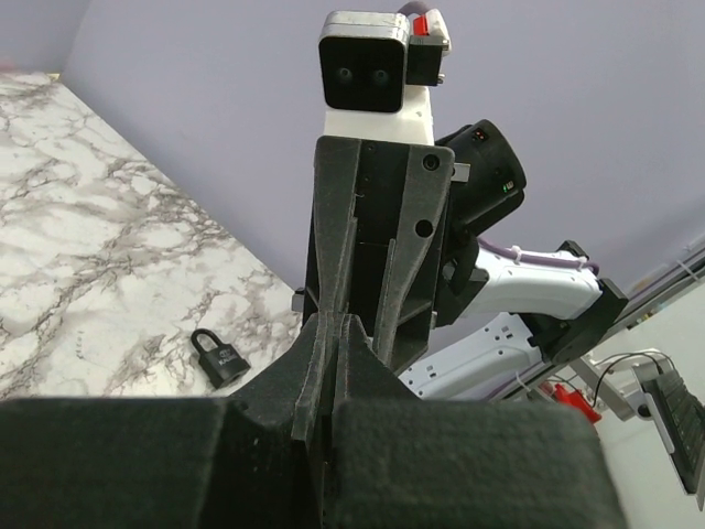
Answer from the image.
Query: Give me the depth of the surface at (x=79, y=347). Use centimeters. A rough figure will do.
Result: 48
Query: Find the distance between the surface at (x=509, y=123) and the camera. Use centimeters. A rough figure will do.
Result: 69
Query: Tell me if the surface at (x=489, y=219) is farther away than the black padlock located at (x=220, y=354). True or false?
Result: False.
Query: nearer the camera? the surface at (x=294, y=351) or the surface at (x=45, y=267)
Result: surface at (x=294, y=351)
Query: Depth-wise, the surface at (x=35, y=299) or the surface at (x=156, y=24): which comes first?
Result: surface at (x=35, y=299)
